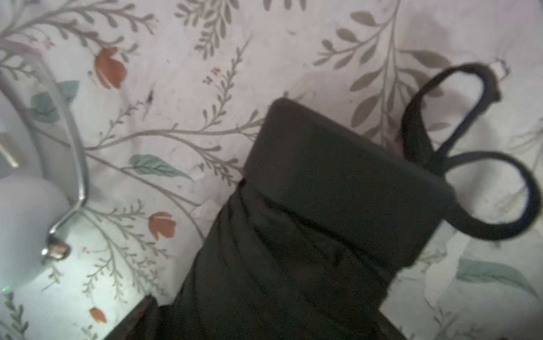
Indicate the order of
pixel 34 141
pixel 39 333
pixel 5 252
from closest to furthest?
pixel 5 252 → pixel 34 141 → pixel 39 333

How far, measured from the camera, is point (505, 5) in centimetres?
6.9

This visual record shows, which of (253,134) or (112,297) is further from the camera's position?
(112,297)

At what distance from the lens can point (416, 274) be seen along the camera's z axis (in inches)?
3.58

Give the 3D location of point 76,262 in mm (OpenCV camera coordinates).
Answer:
(-82, 36, 104)

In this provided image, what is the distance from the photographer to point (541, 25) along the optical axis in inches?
2.73

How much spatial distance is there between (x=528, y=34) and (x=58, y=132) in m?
0.150

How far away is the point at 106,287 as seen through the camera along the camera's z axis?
0.348ft

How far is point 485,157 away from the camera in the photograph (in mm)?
79

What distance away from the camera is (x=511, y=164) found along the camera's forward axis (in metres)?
0.079

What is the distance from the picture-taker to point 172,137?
8.6 centimetres

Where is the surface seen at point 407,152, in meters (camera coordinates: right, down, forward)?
(0.041, -0.005, 0.079)

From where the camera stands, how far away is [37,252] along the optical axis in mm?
76

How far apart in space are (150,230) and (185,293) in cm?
3.1

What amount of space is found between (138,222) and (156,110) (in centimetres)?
4.2

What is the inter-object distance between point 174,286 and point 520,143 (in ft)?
0.414

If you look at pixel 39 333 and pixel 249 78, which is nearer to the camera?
pixel 249 78
